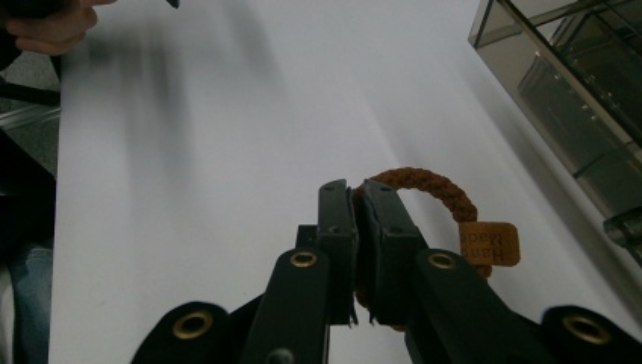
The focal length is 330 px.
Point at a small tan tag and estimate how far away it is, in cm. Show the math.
Position in the image: (490, 244)
Endpoints: (490, 221), (490, 268)
Size in pixels = 268 − 221 = 47 px
Physical size ≈ 1.2 cm
Distance from the camera = focal length × physical size ÷ size in pixels = 330 × 1.2 ÷ 47 = 8.4 cm
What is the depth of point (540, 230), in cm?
18.5
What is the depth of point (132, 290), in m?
0.200
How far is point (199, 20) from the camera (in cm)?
29.8
